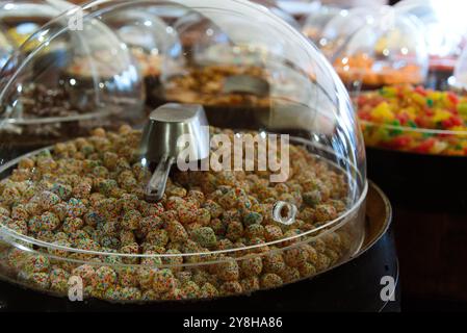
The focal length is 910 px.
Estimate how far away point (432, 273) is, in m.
1.516
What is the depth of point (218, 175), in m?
1.240
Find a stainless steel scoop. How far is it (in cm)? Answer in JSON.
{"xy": [173, 142], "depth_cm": 123.4}
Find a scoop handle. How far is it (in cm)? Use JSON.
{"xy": [159, 179], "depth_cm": 121.2}
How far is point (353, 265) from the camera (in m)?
1.168
